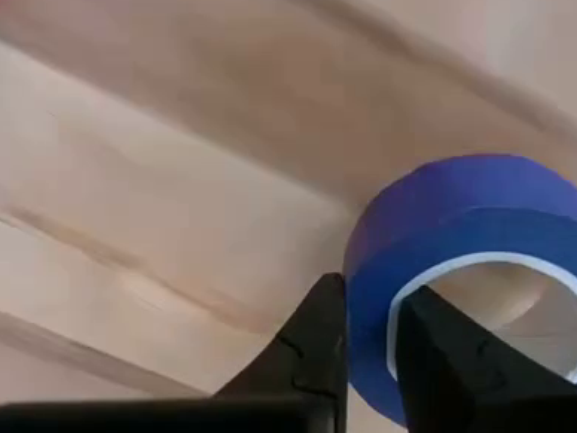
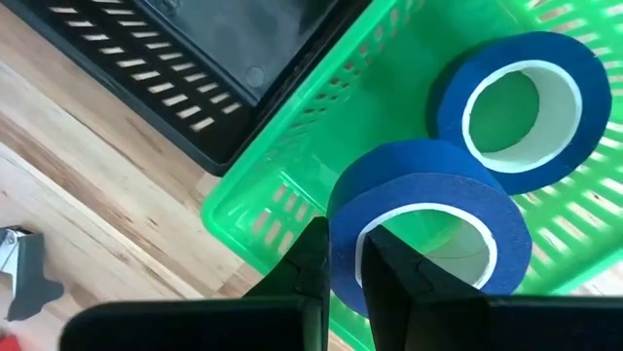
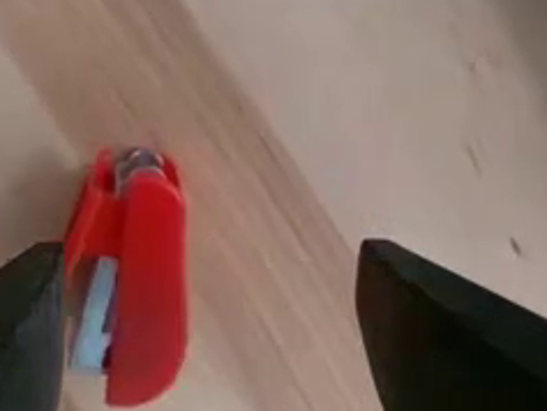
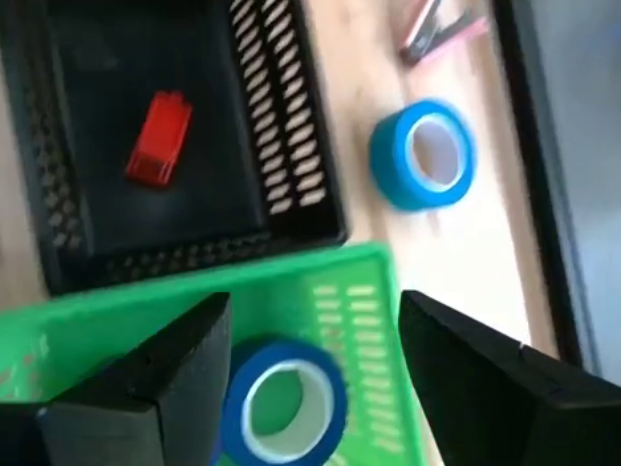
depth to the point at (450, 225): 28.0 centimetres
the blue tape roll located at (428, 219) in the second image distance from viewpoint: 15.8 centimetres
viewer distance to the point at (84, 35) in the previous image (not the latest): 11.3 centimetres
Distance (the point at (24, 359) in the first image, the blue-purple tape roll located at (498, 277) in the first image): 17.6 centimetres
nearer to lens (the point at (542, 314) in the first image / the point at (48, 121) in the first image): the point at (542, 314) in the first image
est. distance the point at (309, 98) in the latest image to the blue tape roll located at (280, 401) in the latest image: 14.3 centimetres
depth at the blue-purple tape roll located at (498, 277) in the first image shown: 12.6 centimetres
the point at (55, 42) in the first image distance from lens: 12.6 centimetres
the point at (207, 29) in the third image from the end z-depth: 14.5 centimetres
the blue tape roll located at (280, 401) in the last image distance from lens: 21.0 centimetres
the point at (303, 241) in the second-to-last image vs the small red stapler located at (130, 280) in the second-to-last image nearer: the small red stapler located at (130, 280) in the second-to-last image
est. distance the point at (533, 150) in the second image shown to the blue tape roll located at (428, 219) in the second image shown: 5.5 centimetres
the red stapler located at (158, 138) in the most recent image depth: 17.3 centimetres
